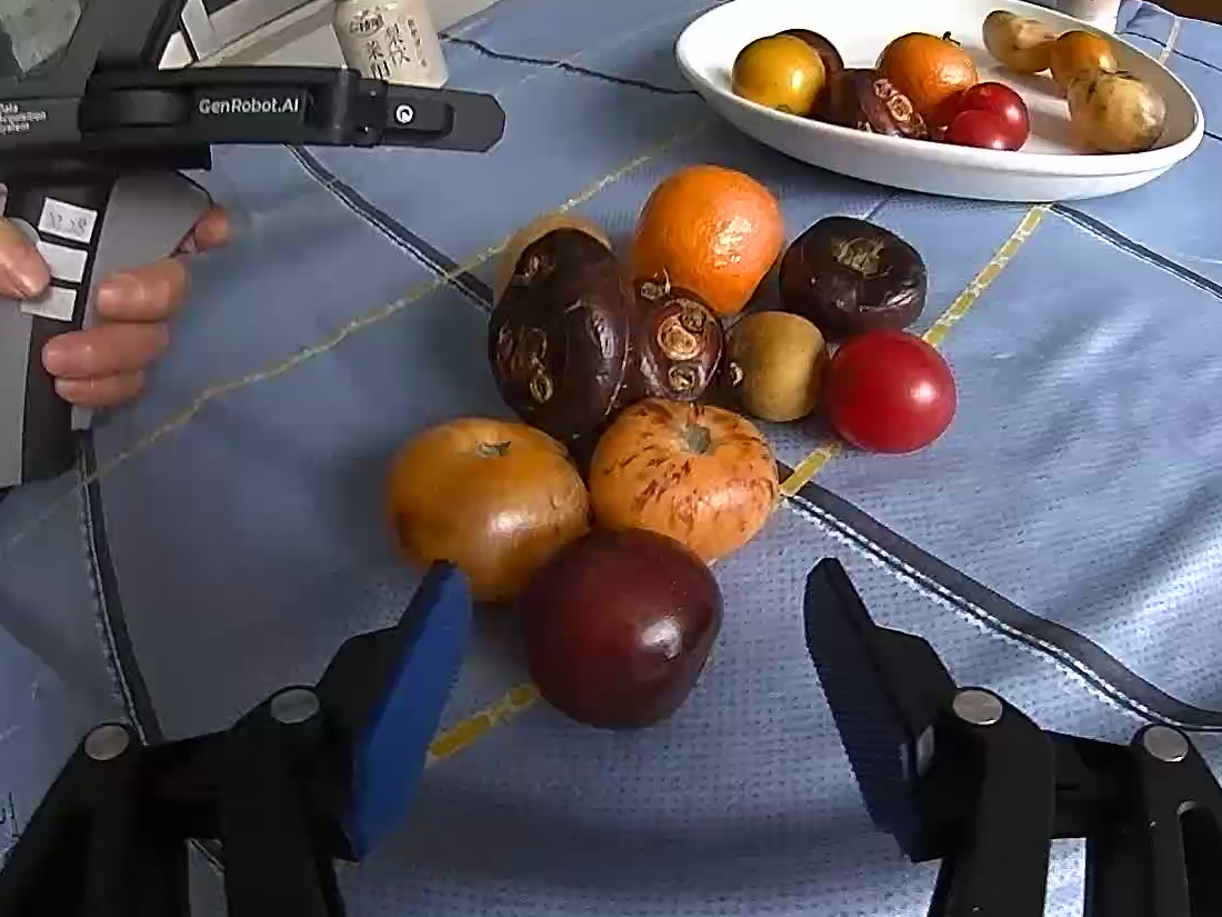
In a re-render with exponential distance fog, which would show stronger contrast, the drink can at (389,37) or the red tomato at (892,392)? the red tomato
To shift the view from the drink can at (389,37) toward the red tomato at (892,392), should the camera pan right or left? right
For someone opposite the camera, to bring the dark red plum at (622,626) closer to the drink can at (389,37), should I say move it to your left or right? right
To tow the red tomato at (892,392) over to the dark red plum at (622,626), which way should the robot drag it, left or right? left
